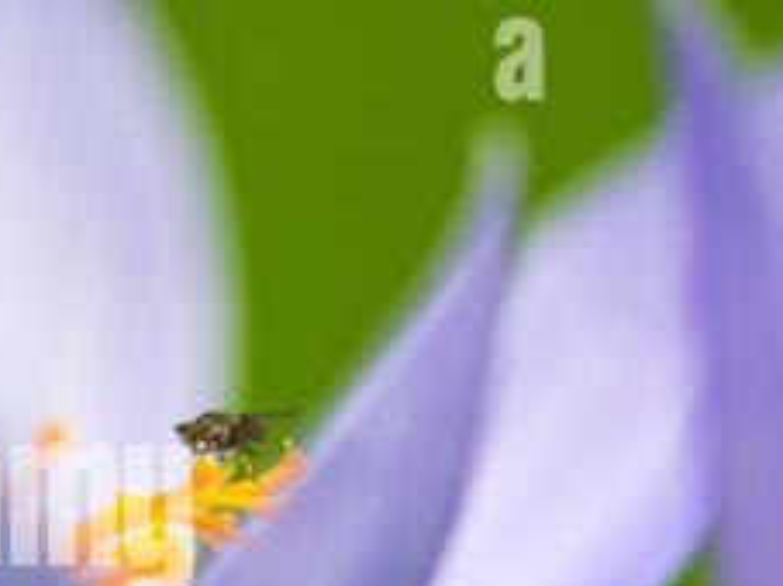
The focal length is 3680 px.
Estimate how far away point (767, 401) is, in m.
0.14
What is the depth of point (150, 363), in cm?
16.9
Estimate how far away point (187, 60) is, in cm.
17.5
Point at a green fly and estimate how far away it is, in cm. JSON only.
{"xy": [232, 439], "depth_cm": 16.8}
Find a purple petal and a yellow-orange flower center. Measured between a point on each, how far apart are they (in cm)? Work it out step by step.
Purple petal: pixel (543, 511), depth ≈ 15.4 cm
Yellow-orange flower center: pixel (170, 525), depth ≈ 16.3 cm
Difference across the image ≈ 1.5 cm
Depth difference = 16.3 − 15.4 = 0.9 cm
Distance = √(difference across the image² + depth difference²) = √(1.5² + 0.9²) = 1.7 cm
